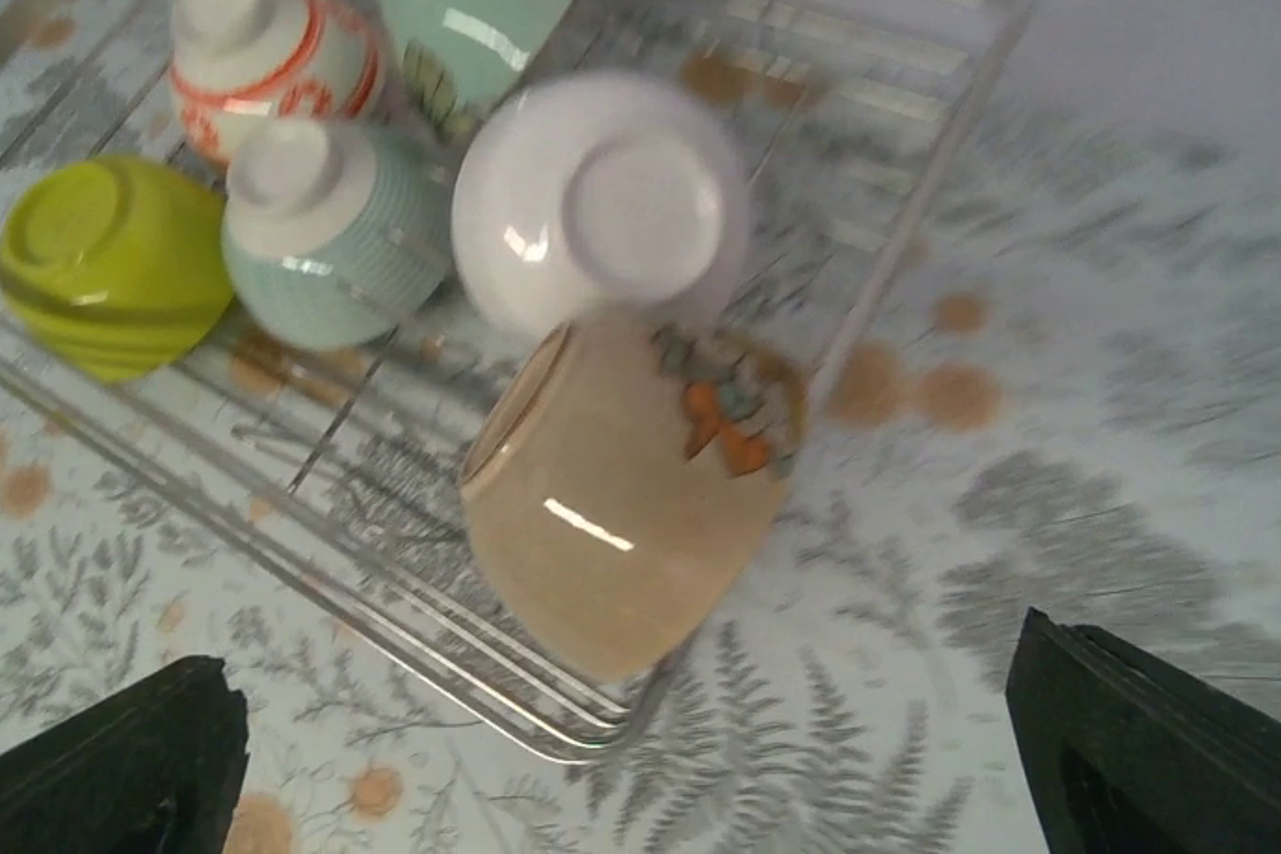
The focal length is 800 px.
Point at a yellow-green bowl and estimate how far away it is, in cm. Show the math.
Position in the image: (114, 285)
Opposite edges: (19, 201), (215, 322)
Apparent size = √((215 - 19)² + (322 - 201)²) = 230 px
Physical size ≈ 10.2 cm
Depth = focal length · physical size / apparent size = 800 · 10.2 / 230 = 35.5 cm
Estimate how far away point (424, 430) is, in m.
0.364
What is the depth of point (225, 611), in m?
0.352
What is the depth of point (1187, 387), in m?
0.303
